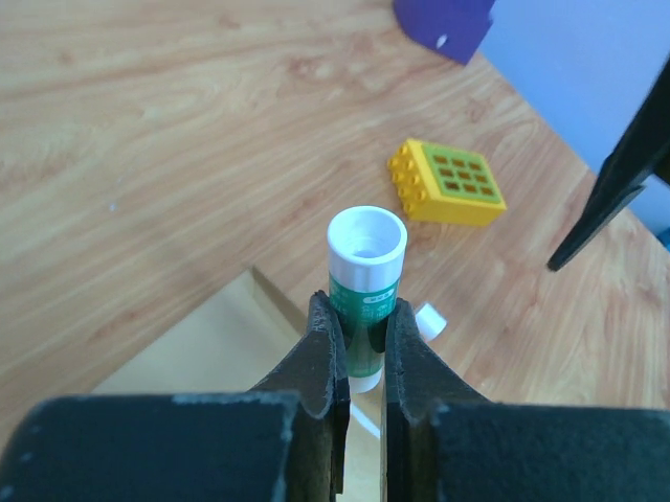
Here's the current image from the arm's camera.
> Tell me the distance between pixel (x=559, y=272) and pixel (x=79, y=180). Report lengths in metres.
I get 0.426 m.
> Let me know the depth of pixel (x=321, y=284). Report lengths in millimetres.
Roughly 303 mm from the viewpoint.
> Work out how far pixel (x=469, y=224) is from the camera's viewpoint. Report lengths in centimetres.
The camera is 41.7 cm from pixel (x=469, y=224).
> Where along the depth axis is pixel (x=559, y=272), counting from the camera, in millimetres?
It's roughly 453 mm from the lens.
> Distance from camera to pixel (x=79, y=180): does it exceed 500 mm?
nope
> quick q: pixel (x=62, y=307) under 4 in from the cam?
nope
